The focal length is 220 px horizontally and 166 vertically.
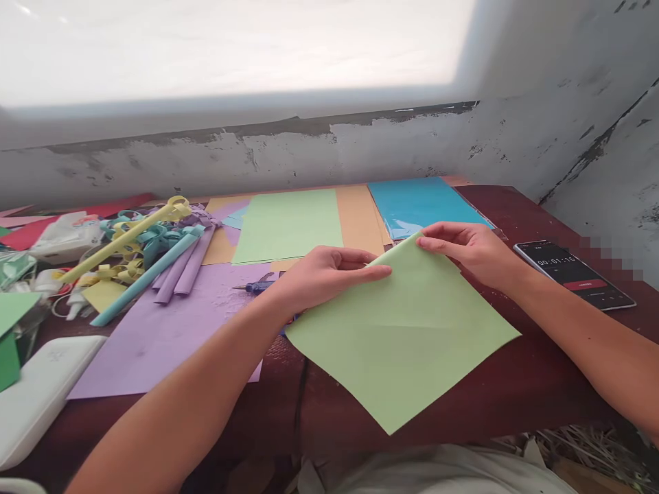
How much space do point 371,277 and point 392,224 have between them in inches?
10.26

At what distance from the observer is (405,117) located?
1.659ft

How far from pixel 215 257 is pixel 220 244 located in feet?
0.15

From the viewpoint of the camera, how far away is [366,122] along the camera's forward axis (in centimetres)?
52.0

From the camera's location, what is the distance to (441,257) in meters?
0.25

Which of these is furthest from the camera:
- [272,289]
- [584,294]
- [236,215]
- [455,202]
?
[236,215]

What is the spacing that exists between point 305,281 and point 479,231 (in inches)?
8.16

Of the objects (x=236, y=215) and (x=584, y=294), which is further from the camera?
(x=236, y=215)

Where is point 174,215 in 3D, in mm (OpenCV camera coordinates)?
(-319, -86, 498)

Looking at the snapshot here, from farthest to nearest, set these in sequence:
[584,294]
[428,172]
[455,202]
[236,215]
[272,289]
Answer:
1. [428,172]
2. [236,215]
3. [455,202]
4. [584,294]
5. [272,289]

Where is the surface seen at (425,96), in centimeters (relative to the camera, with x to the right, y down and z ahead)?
(21.1, -43.9, 46.4)

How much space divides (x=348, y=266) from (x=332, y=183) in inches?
19.66

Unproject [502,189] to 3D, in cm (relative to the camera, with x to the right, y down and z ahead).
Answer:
(44.5, -19.4, 51.3)

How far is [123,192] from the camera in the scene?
693 millimetres

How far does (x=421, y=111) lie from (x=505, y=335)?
618 mm

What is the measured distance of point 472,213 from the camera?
1.472 ft

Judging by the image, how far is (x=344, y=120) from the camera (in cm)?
51.7

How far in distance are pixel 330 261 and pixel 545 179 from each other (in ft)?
3.09

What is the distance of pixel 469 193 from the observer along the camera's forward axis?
19.81 inches

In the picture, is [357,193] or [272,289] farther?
[357,193]

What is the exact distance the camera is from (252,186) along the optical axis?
68.5cm

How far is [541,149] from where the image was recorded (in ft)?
1.91

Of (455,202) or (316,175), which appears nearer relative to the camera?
(455,202)
